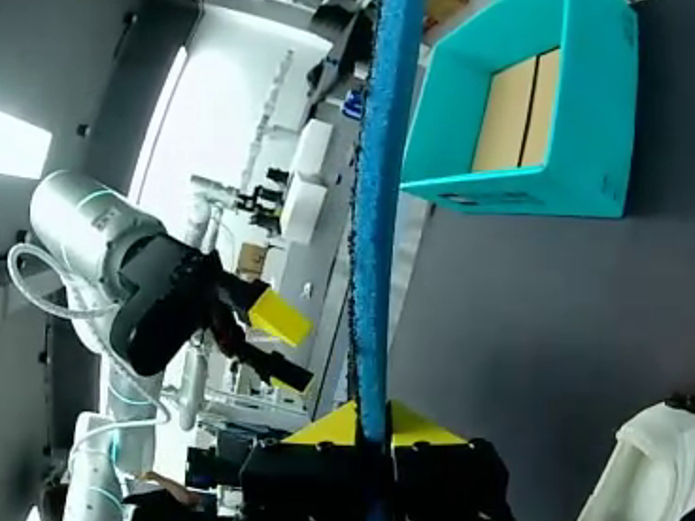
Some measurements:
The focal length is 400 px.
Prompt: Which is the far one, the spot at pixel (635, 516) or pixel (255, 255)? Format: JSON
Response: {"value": "pixel (255, 255)"}

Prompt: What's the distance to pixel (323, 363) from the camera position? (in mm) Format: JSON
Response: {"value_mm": 1316}

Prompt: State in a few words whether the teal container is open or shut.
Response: Open

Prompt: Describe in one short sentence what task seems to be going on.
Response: A robot gripper is holding up a long, thin item above a work table.

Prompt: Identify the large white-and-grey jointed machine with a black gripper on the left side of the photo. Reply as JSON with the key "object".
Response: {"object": "robot arm"}

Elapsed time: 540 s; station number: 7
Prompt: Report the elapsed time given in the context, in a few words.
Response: 540 s

